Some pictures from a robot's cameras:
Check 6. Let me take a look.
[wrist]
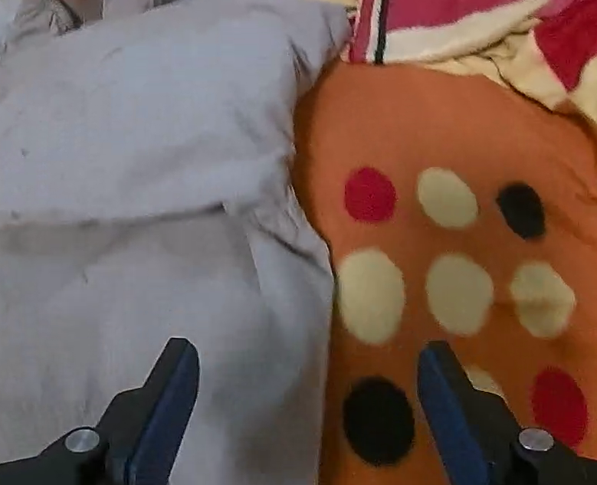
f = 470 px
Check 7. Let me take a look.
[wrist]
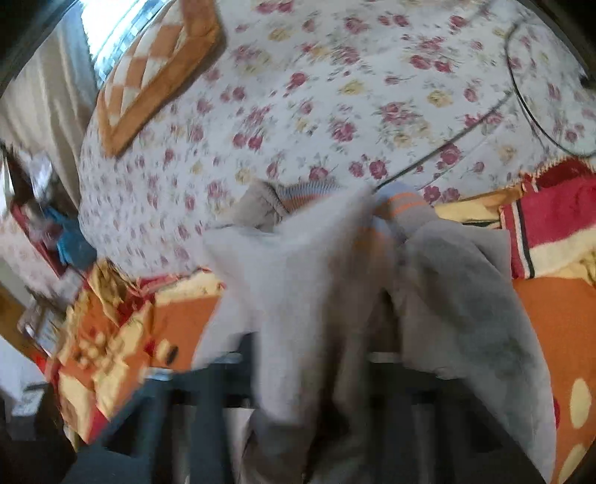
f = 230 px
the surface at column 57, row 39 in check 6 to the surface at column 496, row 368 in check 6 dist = 363 mm.
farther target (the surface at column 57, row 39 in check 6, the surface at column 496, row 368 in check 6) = The surface at column 57, row 39 in check 6.
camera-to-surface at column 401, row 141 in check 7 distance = 205 mm.
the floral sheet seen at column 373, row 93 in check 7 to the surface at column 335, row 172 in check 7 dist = 108 mm.
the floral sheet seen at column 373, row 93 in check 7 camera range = 202 mm.
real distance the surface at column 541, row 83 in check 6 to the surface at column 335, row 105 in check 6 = 128 mm.
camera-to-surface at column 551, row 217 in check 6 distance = 208 mm.
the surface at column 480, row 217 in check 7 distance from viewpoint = 182 mm.
